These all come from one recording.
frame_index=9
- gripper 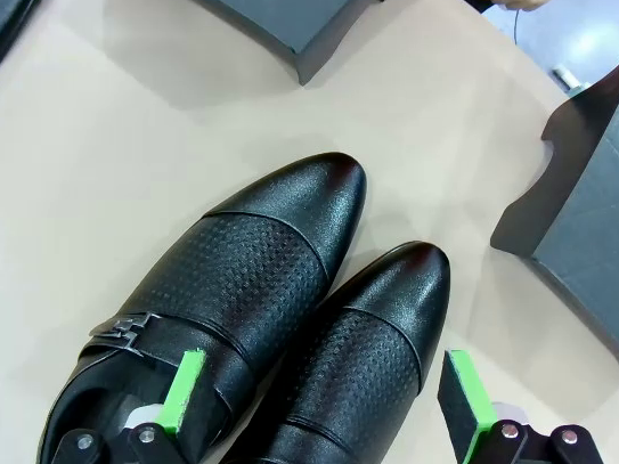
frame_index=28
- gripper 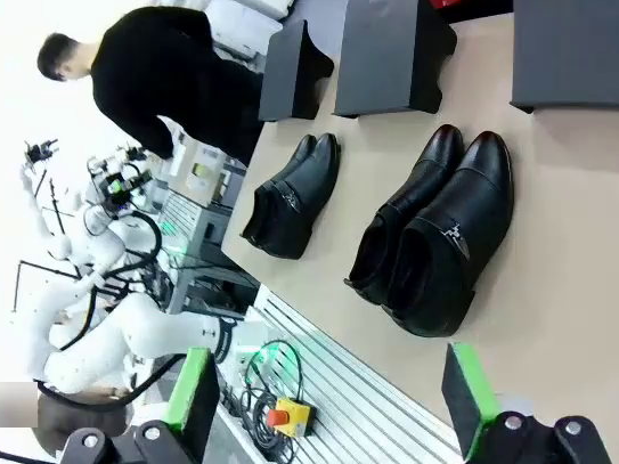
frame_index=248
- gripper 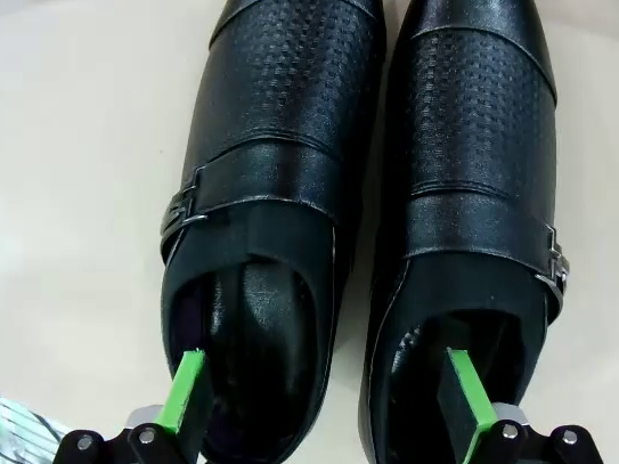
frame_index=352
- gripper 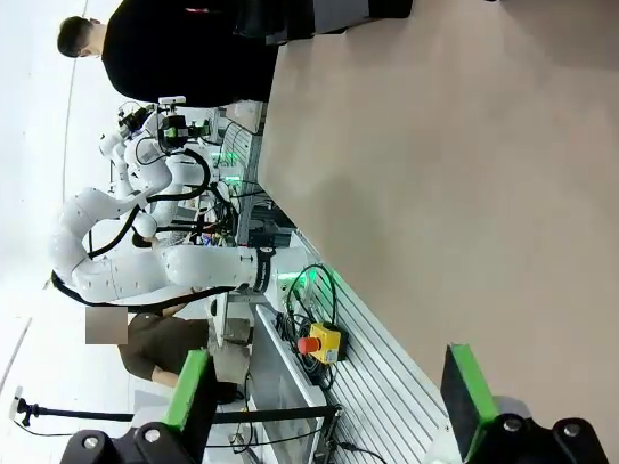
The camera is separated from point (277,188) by 102.0 centimetres.
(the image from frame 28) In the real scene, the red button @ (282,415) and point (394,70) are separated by 72.0 centimetres, point to point.
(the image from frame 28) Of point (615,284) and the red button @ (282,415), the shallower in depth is point (615,284).
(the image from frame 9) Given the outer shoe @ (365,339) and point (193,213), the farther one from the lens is point (193,213).
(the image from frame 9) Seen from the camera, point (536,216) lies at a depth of 25.1 centimetres.
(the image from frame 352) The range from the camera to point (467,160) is 39.9 centimetres.
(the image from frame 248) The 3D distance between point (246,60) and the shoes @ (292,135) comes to 3.7 centimetres.
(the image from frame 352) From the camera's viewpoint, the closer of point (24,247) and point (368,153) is point (368,153).
